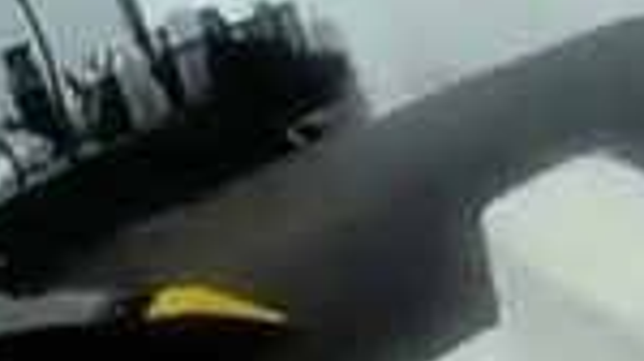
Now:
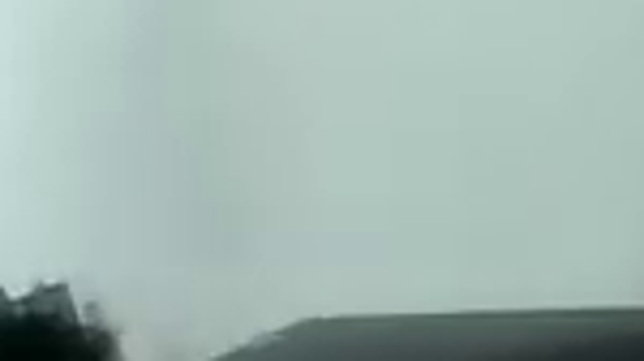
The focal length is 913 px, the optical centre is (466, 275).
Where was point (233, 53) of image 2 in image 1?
out of view
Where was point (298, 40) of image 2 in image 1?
out of view
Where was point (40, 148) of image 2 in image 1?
out of view
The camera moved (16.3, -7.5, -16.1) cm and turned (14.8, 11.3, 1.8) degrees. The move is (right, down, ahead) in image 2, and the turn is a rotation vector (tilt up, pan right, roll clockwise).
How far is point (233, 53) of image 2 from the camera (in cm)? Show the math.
Match in image 1: out of view, so can't triangulate
Depth by eye ≈ 98.8 cm
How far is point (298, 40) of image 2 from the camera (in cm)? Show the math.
Match in image 1: out of view, so can't triangulate
Depth by eye ≈ 89.9 cm
